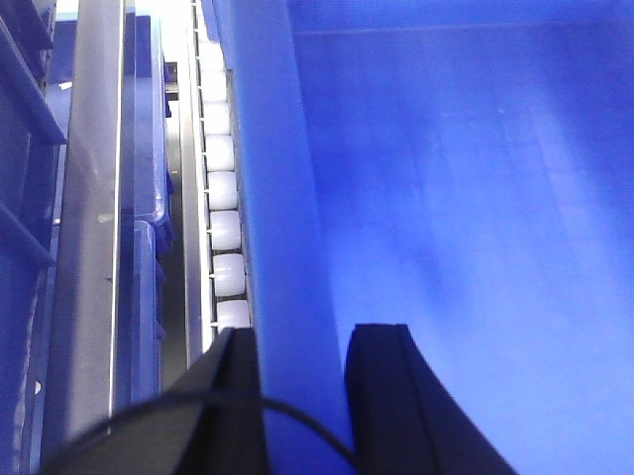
What is the distance between the camera and point column 375, row 393 in cm?

8.4 cm.

What is the distance between the camera and point column 508, row 76 in cm?

32.2 cm.

What is the distance between the camera and point column 374, row 75 in cm?

31.4 cm.

What is the distance between the camera and point column 437, row 255 in cm?

27.9 cm.

